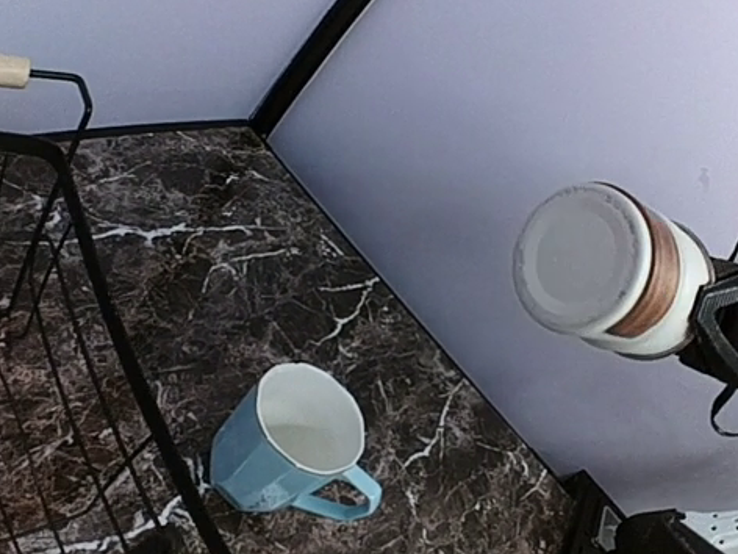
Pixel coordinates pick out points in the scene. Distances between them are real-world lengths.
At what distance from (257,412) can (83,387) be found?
0.507 feet

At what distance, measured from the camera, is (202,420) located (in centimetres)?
41.2

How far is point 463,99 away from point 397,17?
155 mm

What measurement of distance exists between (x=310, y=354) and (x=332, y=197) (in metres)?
0.338

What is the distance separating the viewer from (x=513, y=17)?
2.020ft

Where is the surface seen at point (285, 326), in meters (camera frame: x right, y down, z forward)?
(-0.086, 0.050, 0.545)

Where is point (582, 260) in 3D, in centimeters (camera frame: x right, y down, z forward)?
(8.7, -0.7, 20.7)

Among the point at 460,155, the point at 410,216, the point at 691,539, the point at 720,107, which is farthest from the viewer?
the point at 410,216

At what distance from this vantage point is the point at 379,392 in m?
0.568

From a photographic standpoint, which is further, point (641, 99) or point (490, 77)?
point (490, 77)

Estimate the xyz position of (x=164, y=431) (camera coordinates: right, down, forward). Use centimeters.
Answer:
(-9.3, 6.9, 22.5)

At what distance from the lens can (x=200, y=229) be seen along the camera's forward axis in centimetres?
55.5

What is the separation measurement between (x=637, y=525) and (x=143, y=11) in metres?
0.748

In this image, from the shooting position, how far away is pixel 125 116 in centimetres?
58.9

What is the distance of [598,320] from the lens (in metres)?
0.197

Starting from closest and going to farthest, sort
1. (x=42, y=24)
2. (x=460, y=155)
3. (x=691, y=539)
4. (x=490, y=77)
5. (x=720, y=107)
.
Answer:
(x=691, y=539)
(x=42, y=24)
(x=720, y=107)
(x=490, y=77)
(x=460, y=155)

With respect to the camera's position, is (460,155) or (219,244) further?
(460,155)

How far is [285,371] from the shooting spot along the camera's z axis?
35.3 cm

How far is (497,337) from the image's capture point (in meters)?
0.735

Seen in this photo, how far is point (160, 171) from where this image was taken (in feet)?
1.873

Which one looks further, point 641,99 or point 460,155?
point 460,155

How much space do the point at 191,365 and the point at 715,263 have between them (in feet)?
1.309

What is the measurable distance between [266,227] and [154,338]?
23.4 cm
